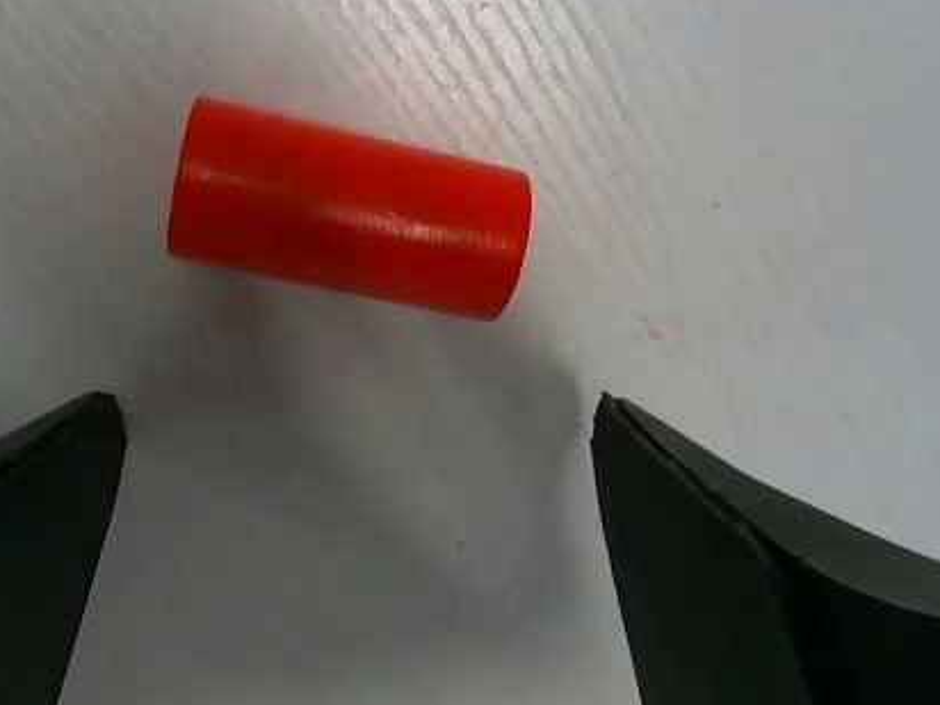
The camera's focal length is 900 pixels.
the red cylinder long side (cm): 5.0
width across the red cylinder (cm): 2.2
